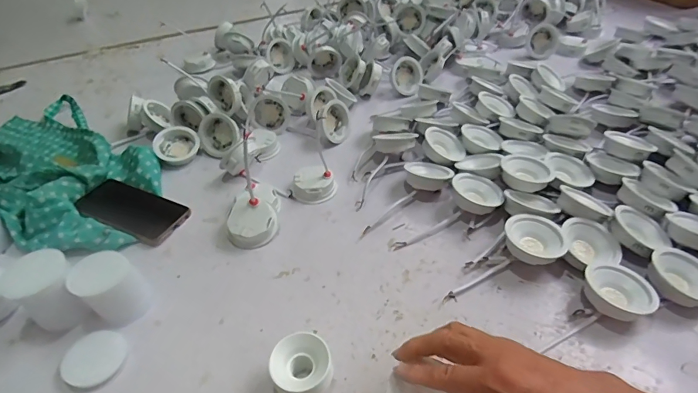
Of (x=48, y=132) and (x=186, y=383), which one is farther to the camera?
(x=48, y=132)

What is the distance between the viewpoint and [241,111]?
749 mm

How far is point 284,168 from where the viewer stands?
665 millimetres

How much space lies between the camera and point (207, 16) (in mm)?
1231

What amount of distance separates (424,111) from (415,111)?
0.62 inches

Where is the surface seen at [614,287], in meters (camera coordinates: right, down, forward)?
(0.299, 0.103, 0.469)

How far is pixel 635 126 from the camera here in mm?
674

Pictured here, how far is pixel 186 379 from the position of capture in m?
0.43

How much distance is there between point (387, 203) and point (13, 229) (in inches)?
20.05

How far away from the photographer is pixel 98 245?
54.8 centimetres

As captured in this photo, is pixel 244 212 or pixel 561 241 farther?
pixel 244 212

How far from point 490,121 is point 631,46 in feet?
1.43

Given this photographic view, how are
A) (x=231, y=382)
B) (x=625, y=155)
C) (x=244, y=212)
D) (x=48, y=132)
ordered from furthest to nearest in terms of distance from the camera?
(x=48, y=132), (x=625, y=155), (x=244, y=212), (x=231, y=382)

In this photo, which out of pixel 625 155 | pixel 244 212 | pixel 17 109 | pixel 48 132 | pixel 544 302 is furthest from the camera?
pixel 17 109

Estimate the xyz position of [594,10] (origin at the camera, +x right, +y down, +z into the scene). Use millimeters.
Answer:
(602, -457, 1022)

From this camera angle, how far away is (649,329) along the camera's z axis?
0.44 metres

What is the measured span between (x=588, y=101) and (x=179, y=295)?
2.473ft

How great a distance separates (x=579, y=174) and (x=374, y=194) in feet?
0.98

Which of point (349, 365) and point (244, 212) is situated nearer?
point (349, 365)

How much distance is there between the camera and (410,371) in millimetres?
331

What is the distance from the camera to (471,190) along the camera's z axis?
0.59 metres

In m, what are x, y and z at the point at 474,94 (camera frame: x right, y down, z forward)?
(0.235, -0.190, 0.778)

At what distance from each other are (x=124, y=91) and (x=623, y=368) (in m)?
0.97
